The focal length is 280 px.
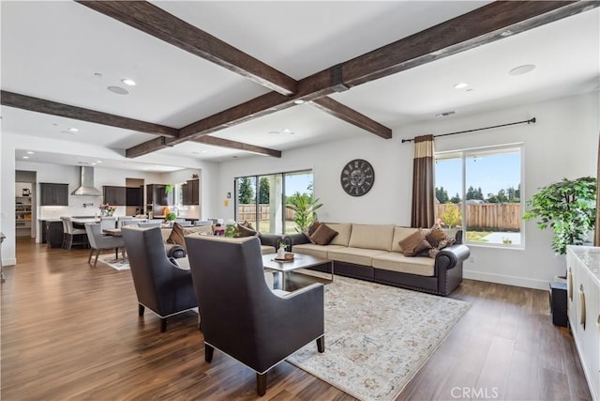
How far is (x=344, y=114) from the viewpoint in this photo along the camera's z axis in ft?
14.0

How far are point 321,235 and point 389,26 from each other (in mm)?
4044

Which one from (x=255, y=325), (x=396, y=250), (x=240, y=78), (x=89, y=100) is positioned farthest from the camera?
(x=396, y=250)

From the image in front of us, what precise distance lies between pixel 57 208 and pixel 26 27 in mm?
10055

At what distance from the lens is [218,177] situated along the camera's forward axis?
9.98 metres

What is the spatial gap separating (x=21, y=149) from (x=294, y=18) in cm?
707

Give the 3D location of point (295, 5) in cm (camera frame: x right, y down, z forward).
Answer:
(-3, -147, 213)

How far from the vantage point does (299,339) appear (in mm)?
2160

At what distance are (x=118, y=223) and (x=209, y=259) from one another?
24.4 feet

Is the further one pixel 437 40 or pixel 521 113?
pixel 521 113

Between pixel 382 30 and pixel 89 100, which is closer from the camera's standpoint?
pixel 382 30

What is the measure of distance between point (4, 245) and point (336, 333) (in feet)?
23.6

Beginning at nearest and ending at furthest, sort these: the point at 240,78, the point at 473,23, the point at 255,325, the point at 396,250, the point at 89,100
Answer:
the point at 255,325, the point at 473,23, the point at 240,78, the point at 89,100, the point at 396,250

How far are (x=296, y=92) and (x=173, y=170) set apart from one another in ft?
31.3

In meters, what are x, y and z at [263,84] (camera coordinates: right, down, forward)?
(-0.40, -1.27, 3.09)

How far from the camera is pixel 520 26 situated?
2102mm

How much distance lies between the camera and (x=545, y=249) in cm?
419

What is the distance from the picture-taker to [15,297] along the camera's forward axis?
3.90 metres

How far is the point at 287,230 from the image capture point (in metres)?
8.03

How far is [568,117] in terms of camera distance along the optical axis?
4.00 meters

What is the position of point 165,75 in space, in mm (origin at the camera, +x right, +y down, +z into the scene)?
(-1583, -1467, 3316)

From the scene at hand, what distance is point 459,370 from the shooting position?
220cm
